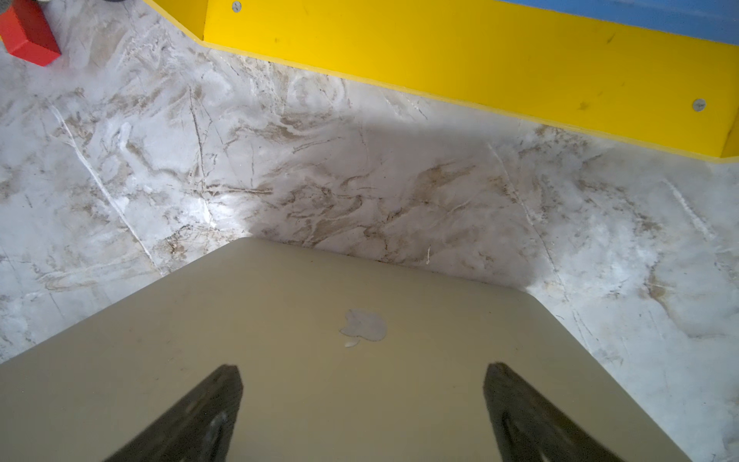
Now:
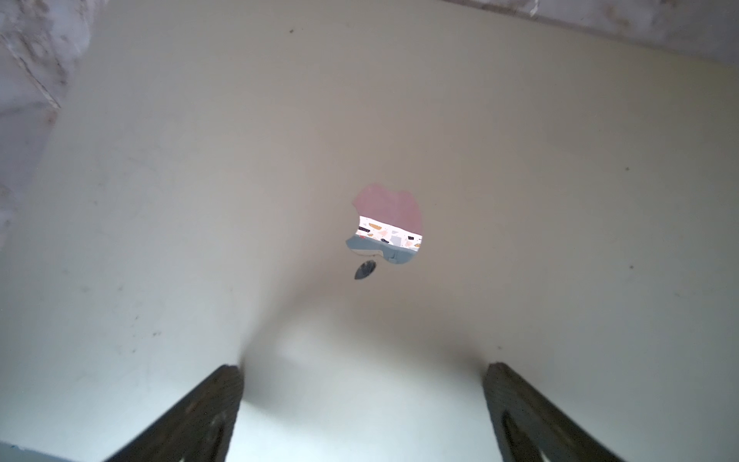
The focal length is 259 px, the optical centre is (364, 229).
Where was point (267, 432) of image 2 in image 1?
out of view
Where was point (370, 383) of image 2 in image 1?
out of view
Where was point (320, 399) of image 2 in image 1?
out of view
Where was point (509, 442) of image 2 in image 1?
on the gripper
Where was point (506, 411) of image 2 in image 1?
on the gripper
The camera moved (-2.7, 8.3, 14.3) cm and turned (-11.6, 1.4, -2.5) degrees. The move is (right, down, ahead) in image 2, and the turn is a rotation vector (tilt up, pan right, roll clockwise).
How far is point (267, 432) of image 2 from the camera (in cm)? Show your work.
Same point in image 1: out of view, so can't triangulate
Depth ≈ 10.4 cm
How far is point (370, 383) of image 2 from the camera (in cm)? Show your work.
Same point in image 1: out of view, so can't triangulate
Depth ≈ 10.7 cm
